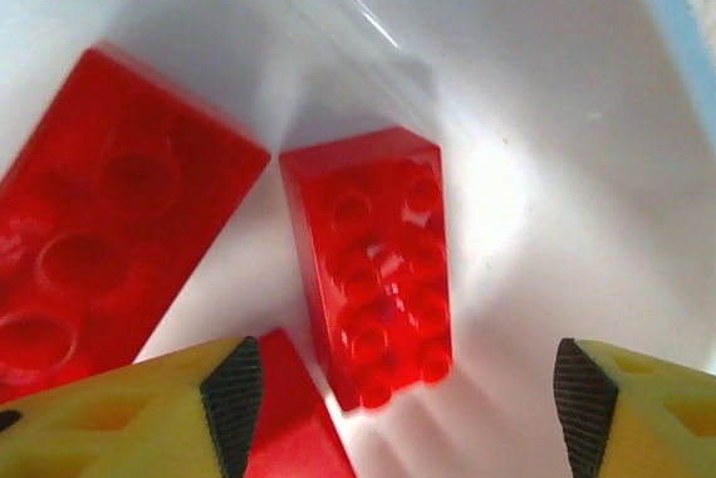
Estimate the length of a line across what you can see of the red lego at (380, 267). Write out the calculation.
Real size ≈ 6.3 cm
Edge pixels: (356, 137), (403, 386)
Size in the image = √((403 - 356)² + (386 - 137)²) = 253 px
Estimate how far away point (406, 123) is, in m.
0.12
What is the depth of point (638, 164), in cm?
9.9
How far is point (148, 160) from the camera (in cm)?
7.7
